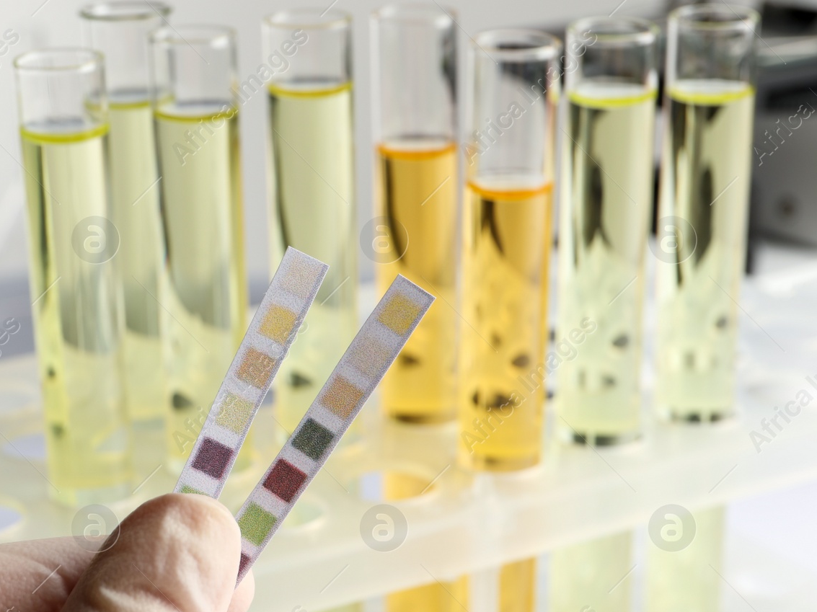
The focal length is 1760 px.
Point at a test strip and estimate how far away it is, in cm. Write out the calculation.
Pixel: (329, 414)
Opposite edges: (237, 580), (414, 285)
Span in the image = √((414 − 237)² + (580 − 285)²) = 344 px
Physical span ≈ 4.7 cm
Distance from the camera = focal length × physical span / span in the image = 1760 × 4.7 / 344 = 24.0 cm
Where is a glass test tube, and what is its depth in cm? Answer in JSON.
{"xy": [507, 318], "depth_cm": 30.1}
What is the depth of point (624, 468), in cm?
31.2
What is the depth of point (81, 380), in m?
0.296
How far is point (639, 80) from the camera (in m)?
0.296
